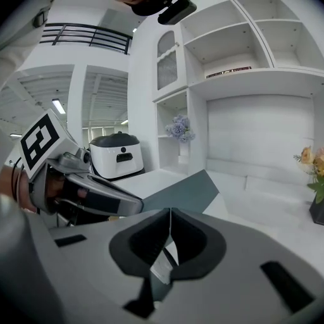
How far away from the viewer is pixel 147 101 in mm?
1124

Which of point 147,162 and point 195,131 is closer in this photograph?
point 195,131

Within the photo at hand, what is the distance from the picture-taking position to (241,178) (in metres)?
0.463

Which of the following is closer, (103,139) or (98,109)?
(103,139)

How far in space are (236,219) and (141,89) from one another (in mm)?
1647

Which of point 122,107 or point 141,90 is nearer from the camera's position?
point 141,90

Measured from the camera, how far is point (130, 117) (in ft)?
5.136

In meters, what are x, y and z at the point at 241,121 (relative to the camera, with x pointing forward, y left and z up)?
(0.446, -0.480, 0.248)

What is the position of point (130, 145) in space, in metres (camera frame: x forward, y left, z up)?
(0.969, 0.333, 0.174)

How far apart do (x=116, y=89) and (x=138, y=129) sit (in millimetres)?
1964

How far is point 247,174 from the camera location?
0.459 meters

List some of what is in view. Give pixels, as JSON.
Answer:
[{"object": "teal cover", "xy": [181, 193]}]

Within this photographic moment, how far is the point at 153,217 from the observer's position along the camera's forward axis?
0.269 feet

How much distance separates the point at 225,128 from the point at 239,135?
0.105 meters

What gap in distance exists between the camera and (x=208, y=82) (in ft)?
1.126

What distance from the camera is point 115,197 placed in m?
0.106

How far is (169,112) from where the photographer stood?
709 mm

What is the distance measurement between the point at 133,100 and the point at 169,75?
1176 millimetres
